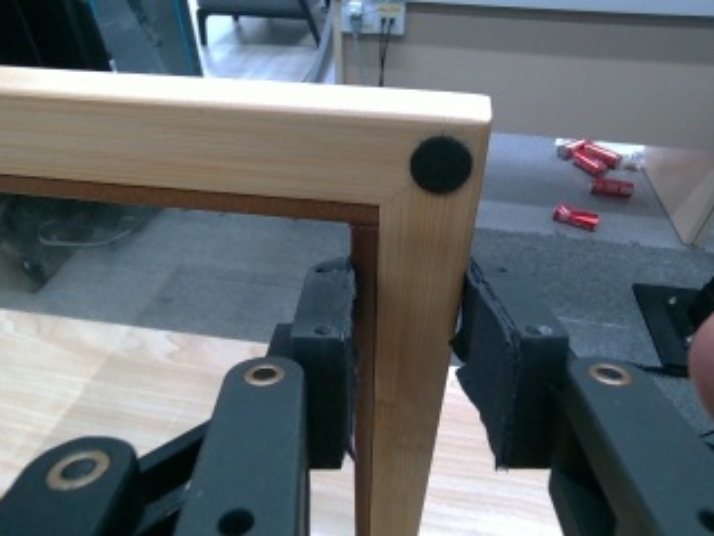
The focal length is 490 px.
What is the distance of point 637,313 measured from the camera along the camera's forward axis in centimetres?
133.1

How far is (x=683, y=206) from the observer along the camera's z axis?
1.613m

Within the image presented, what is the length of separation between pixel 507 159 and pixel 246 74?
1.527 m

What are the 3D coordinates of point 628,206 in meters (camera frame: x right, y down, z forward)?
(0.986, -0.223, 1.730)

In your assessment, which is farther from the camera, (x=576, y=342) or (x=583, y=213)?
(x=583, y=213)

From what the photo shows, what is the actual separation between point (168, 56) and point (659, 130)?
166.5cm

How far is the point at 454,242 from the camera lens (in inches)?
3.54

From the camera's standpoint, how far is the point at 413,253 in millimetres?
92

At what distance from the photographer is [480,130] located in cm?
7.9

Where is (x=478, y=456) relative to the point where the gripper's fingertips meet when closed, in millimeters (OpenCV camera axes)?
(76, 130, 236)

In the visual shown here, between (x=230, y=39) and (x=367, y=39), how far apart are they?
2.150 m

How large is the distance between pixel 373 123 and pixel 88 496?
6.4cm

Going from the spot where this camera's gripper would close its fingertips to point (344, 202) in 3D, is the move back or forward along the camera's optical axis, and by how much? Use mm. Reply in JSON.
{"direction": "back", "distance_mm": 24}

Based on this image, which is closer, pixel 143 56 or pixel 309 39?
pixel 143 56

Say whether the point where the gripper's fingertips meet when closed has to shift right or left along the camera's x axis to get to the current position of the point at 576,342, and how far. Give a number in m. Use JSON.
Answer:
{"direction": "right", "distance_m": 0.567}

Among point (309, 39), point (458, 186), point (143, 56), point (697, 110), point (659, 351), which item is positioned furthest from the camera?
point (309, 39)

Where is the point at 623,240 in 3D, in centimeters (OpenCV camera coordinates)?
(88.6, -9.3, 158.2)

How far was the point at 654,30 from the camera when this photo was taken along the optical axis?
47.74 inches

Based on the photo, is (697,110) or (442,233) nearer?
(442,233)

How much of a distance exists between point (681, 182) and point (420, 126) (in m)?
1.932

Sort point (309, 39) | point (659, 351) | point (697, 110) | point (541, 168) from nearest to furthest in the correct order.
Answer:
point (659, 351) → point (697, 110) → point (541, 168) → point (309, 39)

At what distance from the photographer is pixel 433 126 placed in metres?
0.079

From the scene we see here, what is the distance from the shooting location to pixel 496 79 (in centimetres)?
135.5

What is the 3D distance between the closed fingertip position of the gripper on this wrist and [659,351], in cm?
135.4

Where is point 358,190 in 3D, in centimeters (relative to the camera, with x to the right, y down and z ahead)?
(0.0, -1.4, 8.7)

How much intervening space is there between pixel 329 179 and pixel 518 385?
47mm

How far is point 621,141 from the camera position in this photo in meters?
1.416
